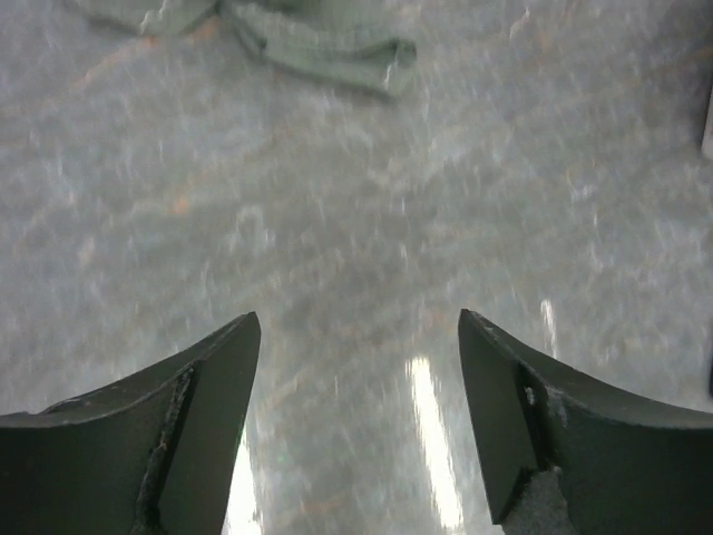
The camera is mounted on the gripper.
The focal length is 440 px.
<question>How far is the point at (273, 202) from me, looking through this camera? Measure in cm.</question>
<answer>37 cm</answer>
<question>I want to know how far the point at (469, 40) is from the camera. Measure in cm.</question>
<answer>42 cm</answer>
<question>What depth does the camera see the point at (50, 157) at? Measure in cm.</question>
<answer>35 cm</answer>
<question>Estimate the camera's range to the point at (677, 463). Measure in cm.</question>
<answer>5 cm</answer>
<question>I'd like the distance from the camera to the point at (387, 117). Measure in cm.</question>
<answer>40 cm</answer>
